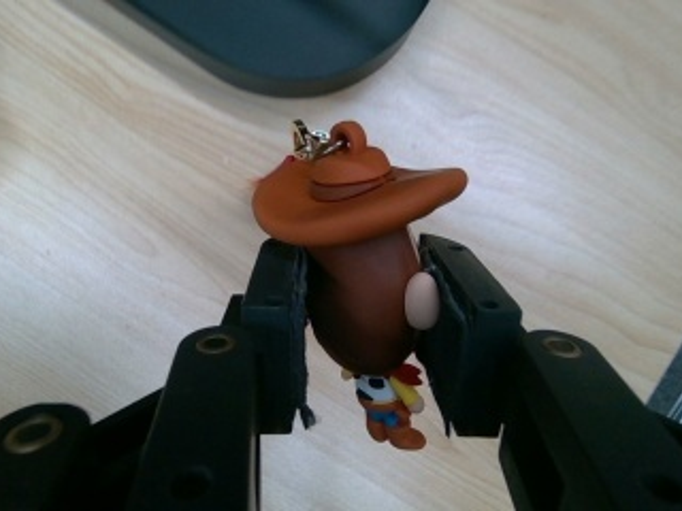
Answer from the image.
Distance between the surface at (480, 126) and the surface at (668, 158) please
[inches]

~4.4 in

Report the depth value at the surface at (563, 188). [inches]

~10.3 in

How far is the surface at (525, 322) from me, looking through this camera? [inches]

~10.2 in

Checking: how far is the surface at (414, 94) from the surface at (254, 101)? [inches]

~3.4 in

Estimate depth: the surface at (254, 101). [inches]

~9.5 in

